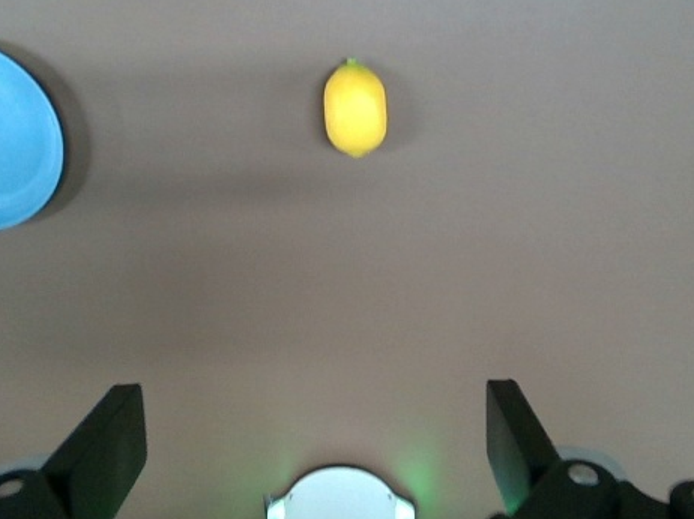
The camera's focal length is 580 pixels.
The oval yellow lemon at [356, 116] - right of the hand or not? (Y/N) Y
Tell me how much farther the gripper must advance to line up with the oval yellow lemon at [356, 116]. Around 380 millimetres
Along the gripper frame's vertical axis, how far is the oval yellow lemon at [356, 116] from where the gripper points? 73 millimetres up
